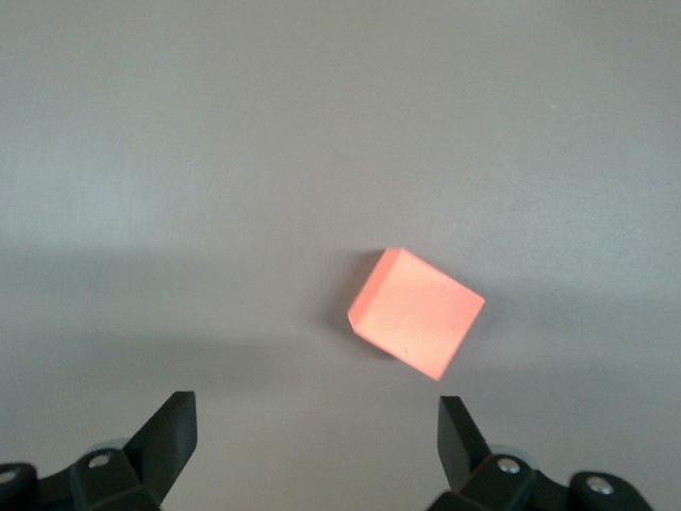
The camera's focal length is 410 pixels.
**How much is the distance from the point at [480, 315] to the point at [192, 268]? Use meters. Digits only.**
0.221

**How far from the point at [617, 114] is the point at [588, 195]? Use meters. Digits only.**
0.067

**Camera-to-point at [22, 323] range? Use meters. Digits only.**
0.302

